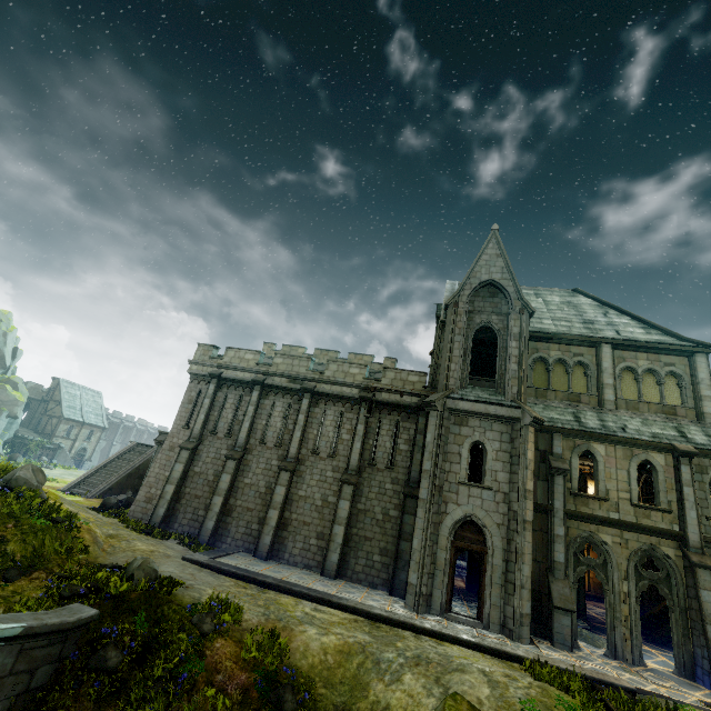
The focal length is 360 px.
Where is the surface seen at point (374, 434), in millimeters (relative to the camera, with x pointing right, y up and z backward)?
(1059, -4326, -19359)

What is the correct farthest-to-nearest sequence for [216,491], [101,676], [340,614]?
[216,491], [340,614], [101,676]

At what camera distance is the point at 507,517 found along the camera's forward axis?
14.9m

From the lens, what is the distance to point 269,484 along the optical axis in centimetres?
1919

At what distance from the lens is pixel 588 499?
15430 millimetres

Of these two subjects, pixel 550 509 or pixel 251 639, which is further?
pixel 550 509

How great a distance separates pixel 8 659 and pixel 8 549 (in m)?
4.23

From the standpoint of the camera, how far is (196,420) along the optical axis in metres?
21.2

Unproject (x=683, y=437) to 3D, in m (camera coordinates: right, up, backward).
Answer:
(14.69, -3.65, -15.91)

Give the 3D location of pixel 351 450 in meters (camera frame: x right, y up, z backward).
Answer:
(-0.21, -5.06, -18.94)

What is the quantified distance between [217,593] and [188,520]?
8.62 metres

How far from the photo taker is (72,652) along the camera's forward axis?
27.0 feet

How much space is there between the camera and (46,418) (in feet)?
187

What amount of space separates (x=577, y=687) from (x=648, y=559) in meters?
22.2

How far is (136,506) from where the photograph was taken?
19812mm

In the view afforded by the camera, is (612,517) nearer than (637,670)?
No

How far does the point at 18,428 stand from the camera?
170 ft

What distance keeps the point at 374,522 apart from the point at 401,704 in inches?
355

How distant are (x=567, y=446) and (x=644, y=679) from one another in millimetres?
8023

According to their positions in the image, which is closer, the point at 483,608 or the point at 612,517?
the point at 483,608

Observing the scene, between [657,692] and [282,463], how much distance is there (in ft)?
52.9

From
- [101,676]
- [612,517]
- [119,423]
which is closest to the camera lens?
[101,676]

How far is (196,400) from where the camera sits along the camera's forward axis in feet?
72.8
